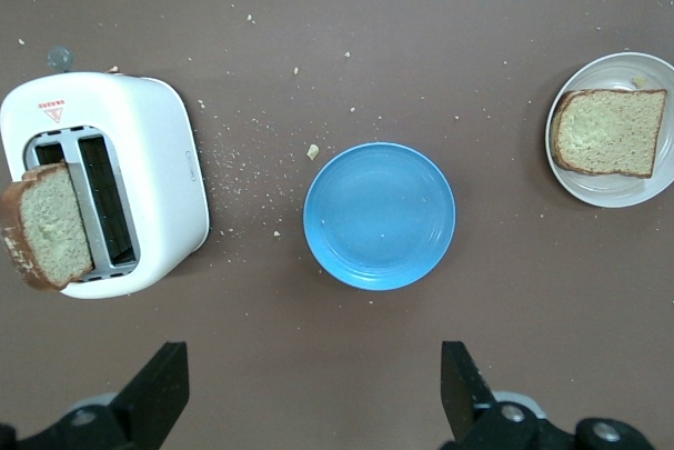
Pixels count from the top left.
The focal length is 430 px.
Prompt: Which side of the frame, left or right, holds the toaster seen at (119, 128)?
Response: left

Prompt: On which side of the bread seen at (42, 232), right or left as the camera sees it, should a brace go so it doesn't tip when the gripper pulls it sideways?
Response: right

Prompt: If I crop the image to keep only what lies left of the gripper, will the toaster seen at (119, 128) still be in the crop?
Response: yes

